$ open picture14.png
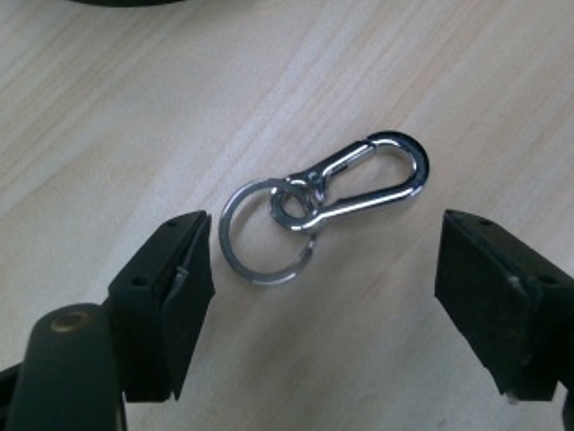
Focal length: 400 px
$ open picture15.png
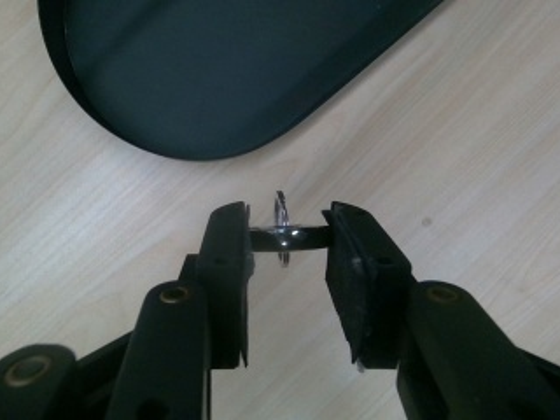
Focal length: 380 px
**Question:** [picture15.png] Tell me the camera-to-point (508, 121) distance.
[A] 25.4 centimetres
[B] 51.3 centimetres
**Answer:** A

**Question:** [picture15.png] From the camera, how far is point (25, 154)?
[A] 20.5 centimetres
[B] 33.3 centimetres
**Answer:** A

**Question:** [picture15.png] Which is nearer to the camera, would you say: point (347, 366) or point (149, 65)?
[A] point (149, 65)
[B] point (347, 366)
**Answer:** A

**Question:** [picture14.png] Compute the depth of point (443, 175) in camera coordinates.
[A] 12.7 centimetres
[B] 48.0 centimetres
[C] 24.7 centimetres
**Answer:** A

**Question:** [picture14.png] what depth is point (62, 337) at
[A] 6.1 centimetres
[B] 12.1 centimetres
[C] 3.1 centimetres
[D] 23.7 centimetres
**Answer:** A

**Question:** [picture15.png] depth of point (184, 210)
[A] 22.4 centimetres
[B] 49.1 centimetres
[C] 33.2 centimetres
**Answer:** A

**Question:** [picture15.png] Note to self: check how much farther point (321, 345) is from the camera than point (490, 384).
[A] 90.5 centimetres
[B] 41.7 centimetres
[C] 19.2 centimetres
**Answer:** C

